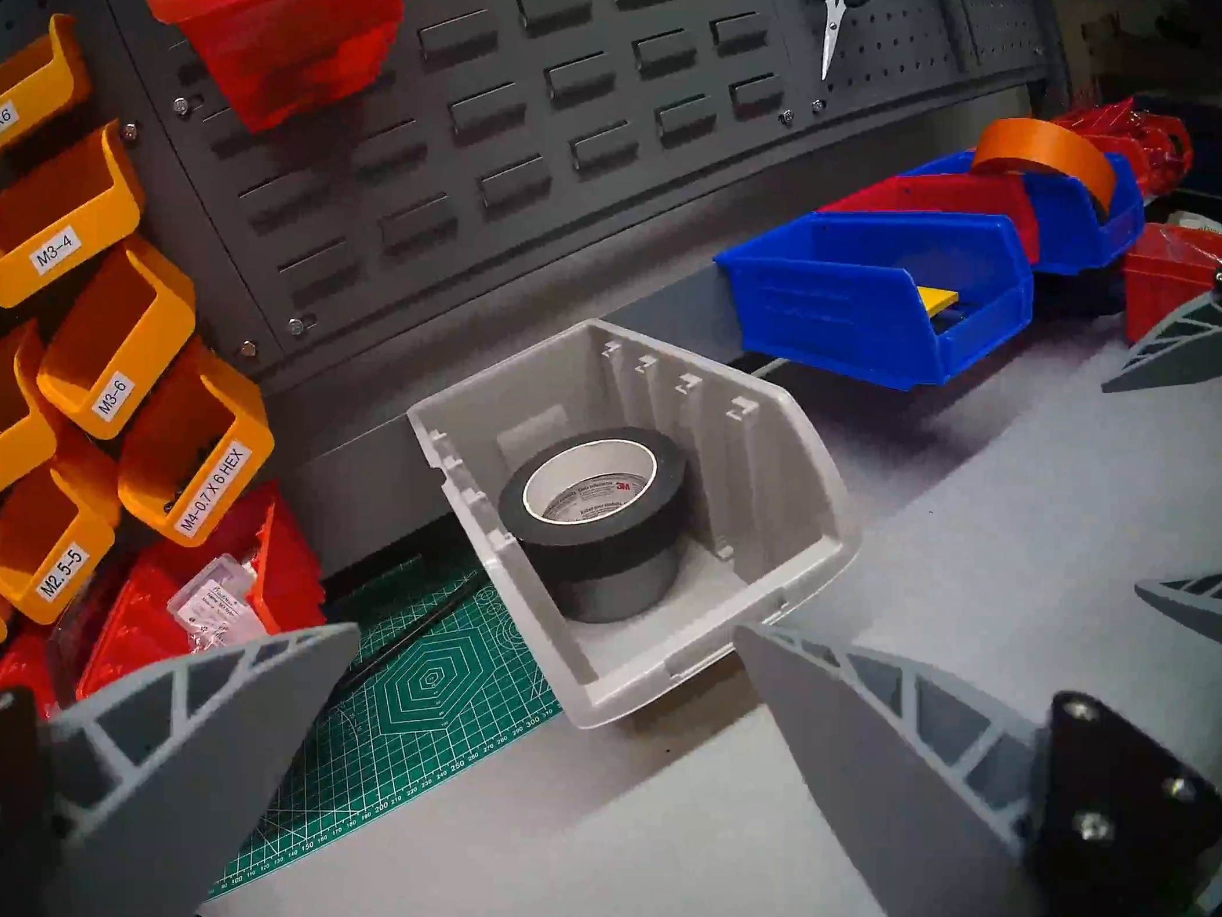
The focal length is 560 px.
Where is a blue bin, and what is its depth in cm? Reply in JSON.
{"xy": [829, 282], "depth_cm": 33.3}
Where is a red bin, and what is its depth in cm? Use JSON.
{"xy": [293, 31], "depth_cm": 19.2}
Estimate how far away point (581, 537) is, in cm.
28.6
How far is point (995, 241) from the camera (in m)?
0.299
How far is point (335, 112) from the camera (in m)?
0.327
